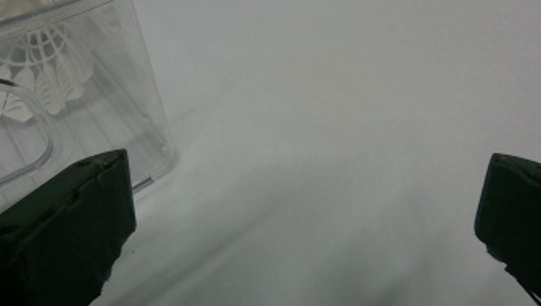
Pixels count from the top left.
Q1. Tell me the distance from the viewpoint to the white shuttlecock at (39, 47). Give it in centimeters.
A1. Somewhere near 17.9 centimeters.

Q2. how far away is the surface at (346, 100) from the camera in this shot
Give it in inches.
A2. 6.7 inches.

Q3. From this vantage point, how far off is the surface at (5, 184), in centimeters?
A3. 13.2 centimeters.

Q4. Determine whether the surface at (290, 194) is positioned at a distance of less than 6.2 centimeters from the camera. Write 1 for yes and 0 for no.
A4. 0

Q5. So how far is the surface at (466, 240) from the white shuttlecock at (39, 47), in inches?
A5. They're about 8.5 inches apart.

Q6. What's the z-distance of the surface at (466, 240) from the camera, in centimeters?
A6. The surface at (466, 240) sits about 13.0 centimeters away.

